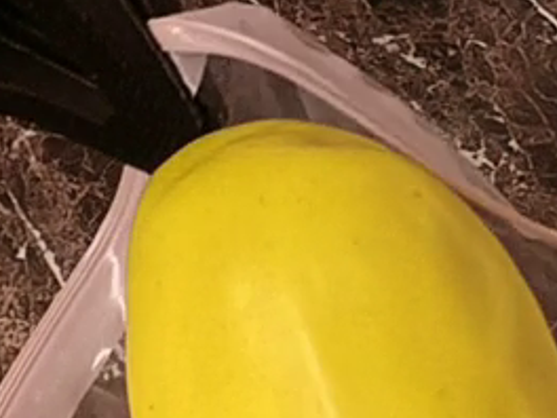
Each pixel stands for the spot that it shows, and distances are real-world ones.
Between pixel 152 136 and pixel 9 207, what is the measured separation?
1.208 ft

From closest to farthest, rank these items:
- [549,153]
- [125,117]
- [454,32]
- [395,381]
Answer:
[395,381] < [125,117] < [549,153] < [454,32]

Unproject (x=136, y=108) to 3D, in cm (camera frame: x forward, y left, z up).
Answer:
(11.6, 2.3, 1.6)

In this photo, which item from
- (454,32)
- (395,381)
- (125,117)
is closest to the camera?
(395,381)

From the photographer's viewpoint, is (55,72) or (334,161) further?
(55,72)

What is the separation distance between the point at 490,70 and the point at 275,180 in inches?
18.44

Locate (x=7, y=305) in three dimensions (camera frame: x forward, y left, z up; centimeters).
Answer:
(42.2, 16.8, -5.5)

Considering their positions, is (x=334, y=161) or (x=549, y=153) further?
(x=549, y=153)

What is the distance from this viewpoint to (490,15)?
21.13 inches

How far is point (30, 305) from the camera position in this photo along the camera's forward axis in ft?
1.385

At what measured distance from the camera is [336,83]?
0.115 meters

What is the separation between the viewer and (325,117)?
115 millimetres

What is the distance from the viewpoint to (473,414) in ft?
0.220

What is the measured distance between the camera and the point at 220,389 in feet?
0.236

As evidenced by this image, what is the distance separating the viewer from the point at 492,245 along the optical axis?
0.084 metres

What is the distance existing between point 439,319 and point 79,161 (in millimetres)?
426

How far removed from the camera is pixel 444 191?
0.084 meters

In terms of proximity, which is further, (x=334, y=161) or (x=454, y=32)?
(x=454, y=32)

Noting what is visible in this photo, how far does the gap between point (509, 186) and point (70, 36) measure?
0.400 metres

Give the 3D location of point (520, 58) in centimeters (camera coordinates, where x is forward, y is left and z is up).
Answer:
(51.7, -17.9, 11.7)

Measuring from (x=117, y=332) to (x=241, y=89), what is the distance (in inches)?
2.11

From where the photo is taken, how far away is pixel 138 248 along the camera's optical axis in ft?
0.289
